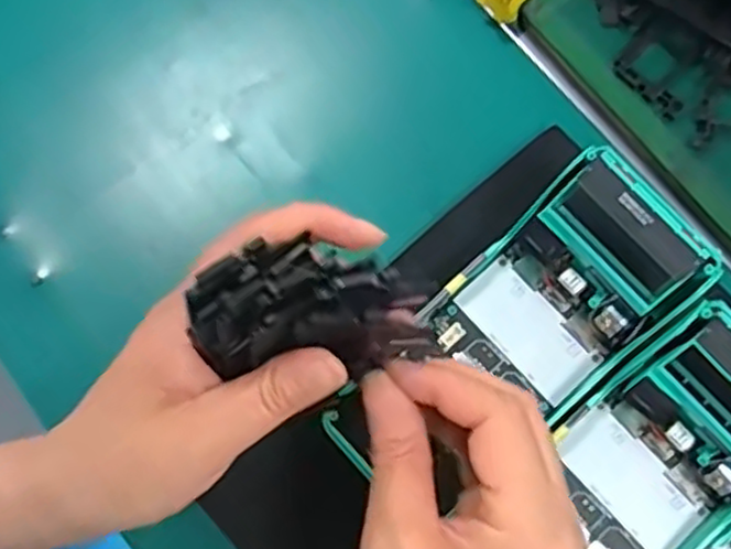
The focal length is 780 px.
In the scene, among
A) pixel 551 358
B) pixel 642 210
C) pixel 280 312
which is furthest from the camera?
pixel 551 358

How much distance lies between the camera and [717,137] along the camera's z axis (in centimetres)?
37.5

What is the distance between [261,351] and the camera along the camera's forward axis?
256mm

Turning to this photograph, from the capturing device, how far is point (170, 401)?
255 mm

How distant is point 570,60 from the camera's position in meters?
0.398

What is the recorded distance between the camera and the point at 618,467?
0.339m

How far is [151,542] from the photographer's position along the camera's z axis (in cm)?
41.8

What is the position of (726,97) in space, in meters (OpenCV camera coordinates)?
(0.178, -0.087, 0.376)

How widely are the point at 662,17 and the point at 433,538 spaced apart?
285mm

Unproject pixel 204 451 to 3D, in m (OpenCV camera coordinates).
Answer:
(-0.052, 0.057, 0.254)

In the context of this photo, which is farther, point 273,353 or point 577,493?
point 577,493

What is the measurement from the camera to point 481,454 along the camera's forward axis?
0.246 m

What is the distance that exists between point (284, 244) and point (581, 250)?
0.141 metres

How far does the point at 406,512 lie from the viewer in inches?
10.00

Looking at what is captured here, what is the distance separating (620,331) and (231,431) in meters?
0.174

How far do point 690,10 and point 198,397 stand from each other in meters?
0.302

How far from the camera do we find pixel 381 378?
27.3cm

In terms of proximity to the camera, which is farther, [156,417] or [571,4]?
[571,4]

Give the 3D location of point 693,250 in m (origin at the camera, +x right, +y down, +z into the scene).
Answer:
(0.132, -0.009, 0.306)

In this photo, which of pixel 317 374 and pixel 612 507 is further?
pixel 612 507

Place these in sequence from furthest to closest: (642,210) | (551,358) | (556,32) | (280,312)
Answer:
(556,32), (551,358), (642,210), (280,312)

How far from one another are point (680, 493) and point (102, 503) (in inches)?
9.36

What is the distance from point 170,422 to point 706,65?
30.9 cm
